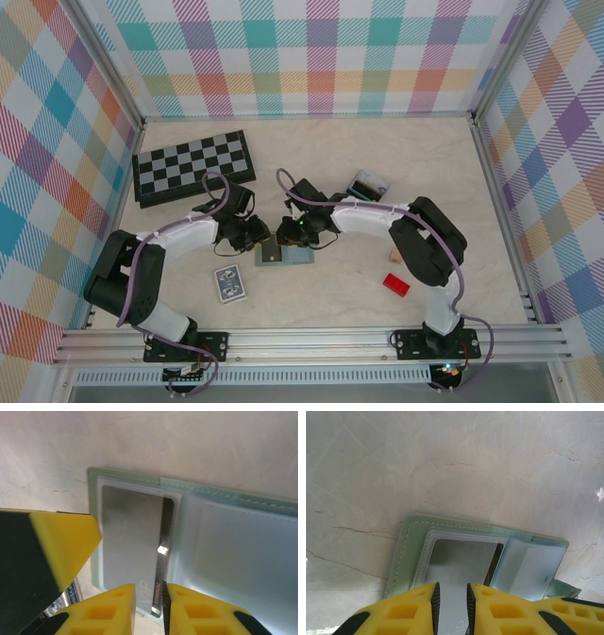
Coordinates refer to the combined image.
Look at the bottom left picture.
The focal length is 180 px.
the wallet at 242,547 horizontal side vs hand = right
